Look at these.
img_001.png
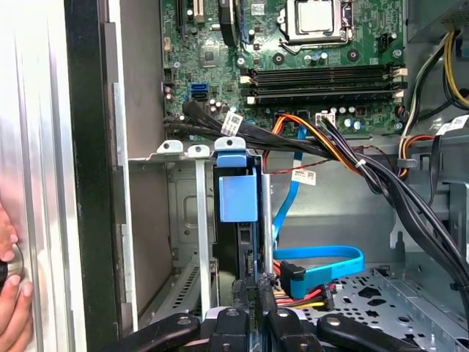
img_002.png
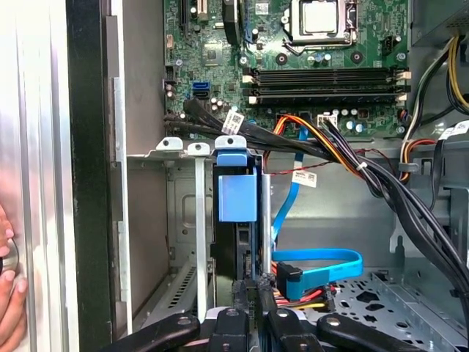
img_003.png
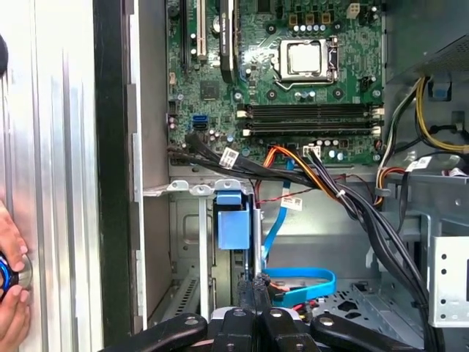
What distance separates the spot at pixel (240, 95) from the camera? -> It's about 13.1 inches away.
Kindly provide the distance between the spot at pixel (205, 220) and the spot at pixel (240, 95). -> Close to 7.2 inches.
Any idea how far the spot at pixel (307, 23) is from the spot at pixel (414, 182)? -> 8.1 inches
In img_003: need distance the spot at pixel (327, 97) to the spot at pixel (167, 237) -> Somewhere around 9.7 inches.
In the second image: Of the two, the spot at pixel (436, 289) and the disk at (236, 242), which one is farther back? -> The spot at pixel (436, 289), by depth.
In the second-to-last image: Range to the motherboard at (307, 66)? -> 11.5 inches, roughly.
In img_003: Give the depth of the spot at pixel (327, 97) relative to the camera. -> Maybe 13.0 inches.
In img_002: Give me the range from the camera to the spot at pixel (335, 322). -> 4.2 inches or so.
